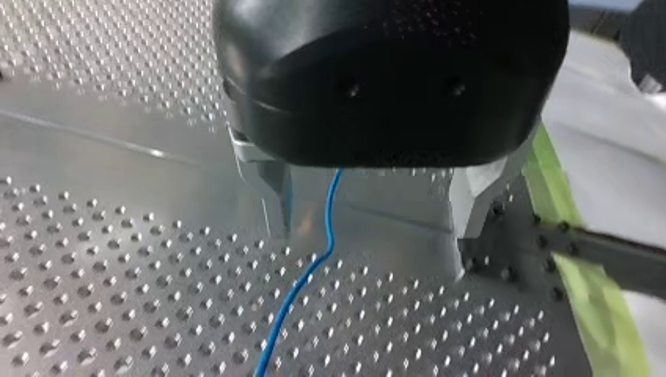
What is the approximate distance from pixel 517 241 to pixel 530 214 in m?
0.047

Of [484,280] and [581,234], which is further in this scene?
[581,234]

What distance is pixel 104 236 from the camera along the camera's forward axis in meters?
0.320

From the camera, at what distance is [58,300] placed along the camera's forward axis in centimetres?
28.0

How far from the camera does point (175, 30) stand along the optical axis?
0.545 metres

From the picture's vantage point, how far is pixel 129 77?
1.502ft

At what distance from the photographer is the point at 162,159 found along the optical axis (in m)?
0.388

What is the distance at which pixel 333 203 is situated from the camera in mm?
402

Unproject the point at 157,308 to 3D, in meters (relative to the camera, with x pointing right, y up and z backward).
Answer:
(-0.110, -0.064, -0.292)

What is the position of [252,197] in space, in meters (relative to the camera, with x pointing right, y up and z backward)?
(-0.069, 0.005, -0.383)

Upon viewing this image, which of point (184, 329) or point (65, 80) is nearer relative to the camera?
point (184, 329)

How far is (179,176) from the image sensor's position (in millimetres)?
379

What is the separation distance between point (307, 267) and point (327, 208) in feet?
0.213

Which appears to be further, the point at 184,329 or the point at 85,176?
the point at 85,176

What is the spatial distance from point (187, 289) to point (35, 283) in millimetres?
87

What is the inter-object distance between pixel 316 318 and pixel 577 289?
22.3cm

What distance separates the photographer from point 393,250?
378 millimetres

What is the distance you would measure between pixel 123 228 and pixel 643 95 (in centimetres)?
89.3

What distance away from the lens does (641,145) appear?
64.7cm

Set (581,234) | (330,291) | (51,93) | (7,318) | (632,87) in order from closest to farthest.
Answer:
(7,318)
(330,291)
(51,93)
(581,234)
(632,87)

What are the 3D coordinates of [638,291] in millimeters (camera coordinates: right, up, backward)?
(266, -78, -425)

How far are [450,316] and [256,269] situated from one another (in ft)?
0.465

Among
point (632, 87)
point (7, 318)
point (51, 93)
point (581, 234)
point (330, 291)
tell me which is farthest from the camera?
point (632, 87)
